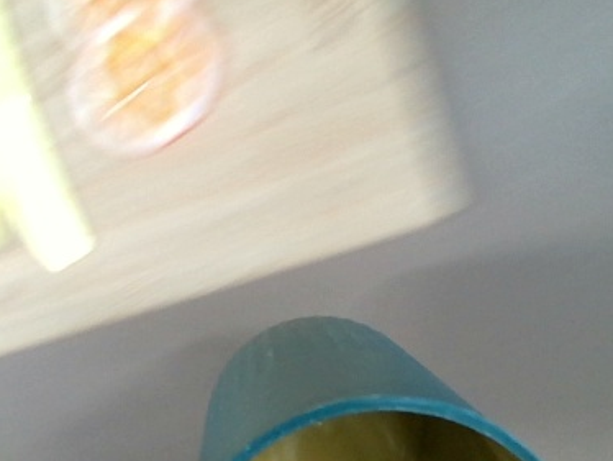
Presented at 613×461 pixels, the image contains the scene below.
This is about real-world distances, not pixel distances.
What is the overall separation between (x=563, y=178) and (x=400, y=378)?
185mm

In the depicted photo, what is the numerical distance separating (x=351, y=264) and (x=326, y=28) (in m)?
0.10

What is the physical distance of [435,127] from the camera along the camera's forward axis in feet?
0.94

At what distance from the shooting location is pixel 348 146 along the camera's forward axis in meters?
0.28

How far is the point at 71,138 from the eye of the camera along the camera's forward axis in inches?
11.08

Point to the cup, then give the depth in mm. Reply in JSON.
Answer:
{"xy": [364, 460], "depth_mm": 209}

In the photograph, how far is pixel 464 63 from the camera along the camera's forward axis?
0.954 feet

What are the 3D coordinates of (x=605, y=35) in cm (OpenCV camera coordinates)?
(12.5, -8.1, 28.8)

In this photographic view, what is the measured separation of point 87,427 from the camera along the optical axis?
0.989ft

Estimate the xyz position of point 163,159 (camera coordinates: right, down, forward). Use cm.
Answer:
(-6.4, -3.1, 28.3)

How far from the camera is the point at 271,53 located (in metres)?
0.28

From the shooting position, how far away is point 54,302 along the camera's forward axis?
291mm

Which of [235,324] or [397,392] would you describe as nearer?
[397,392]

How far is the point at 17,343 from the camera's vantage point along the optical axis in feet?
0.97

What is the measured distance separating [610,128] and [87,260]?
0.24m

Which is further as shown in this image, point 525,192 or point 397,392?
point 525,192

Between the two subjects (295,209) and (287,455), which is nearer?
(287,455)

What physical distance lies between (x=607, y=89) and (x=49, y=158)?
0.24 m
